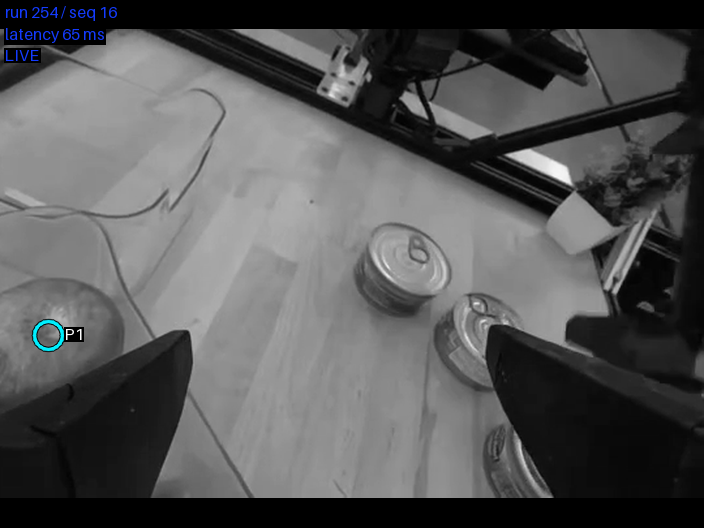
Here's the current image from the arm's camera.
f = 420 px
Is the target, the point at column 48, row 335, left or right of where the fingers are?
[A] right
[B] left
[B] left

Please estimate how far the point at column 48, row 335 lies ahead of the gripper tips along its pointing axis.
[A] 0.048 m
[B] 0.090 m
[B] 0.090 m

